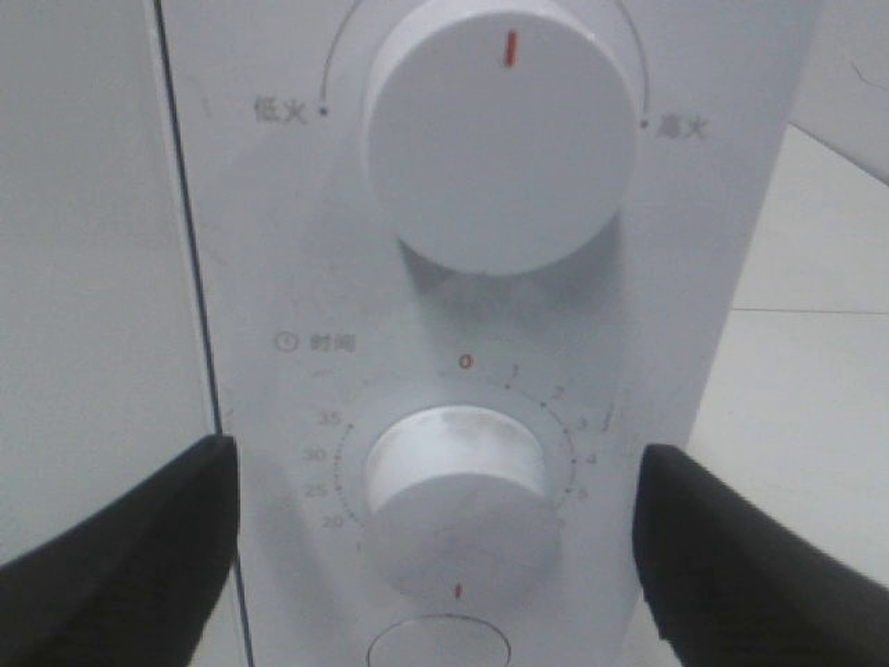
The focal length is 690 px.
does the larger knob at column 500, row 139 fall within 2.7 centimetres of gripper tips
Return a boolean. false
